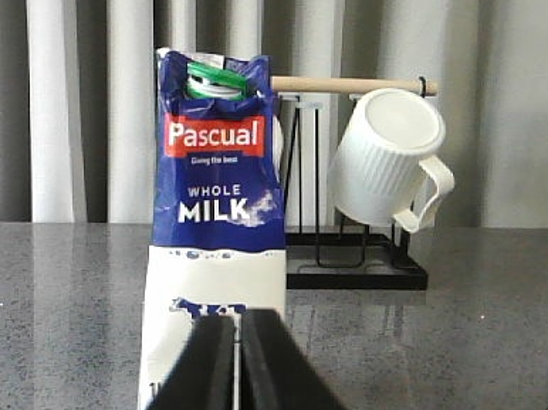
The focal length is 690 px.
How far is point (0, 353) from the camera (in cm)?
45.9
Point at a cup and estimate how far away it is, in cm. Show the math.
Pixel: (384, 161)
Edges: (371, 224), (424, 100)
Apparent size = √((424 − 371)² + (224 − 100)²) = 135 px
Physical size ≈ 11.5 cm
Distance from the camera = focal length × physical size ÷ apparent size = 690 × 11.5 ÷ 135 = 58.8 cm
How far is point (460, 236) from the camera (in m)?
0.776
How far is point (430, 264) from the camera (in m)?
0.677
